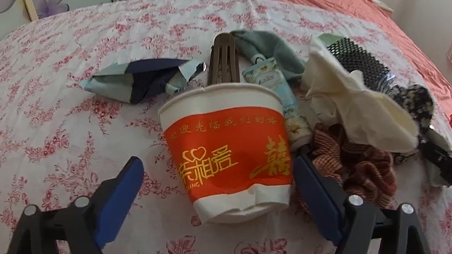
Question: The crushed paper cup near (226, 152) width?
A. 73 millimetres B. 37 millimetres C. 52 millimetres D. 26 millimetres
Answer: A

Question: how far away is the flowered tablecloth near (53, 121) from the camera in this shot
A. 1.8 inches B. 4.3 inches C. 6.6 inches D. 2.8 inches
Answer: C

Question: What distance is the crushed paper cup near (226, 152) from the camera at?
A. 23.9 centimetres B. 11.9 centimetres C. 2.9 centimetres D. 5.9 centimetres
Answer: B

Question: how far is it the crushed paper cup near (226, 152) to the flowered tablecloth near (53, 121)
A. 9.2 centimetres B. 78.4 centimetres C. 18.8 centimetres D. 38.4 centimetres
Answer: C

